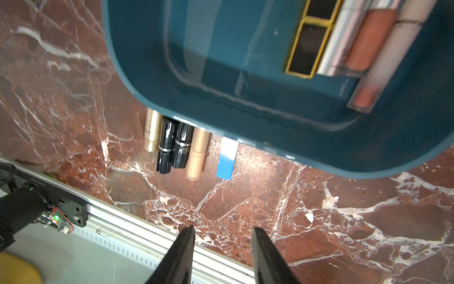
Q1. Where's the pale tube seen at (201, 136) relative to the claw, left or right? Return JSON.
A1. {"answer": "left"}

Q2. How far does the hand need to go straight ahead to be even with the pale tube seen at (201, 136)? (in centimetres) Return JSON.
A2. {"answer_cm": 11.0}

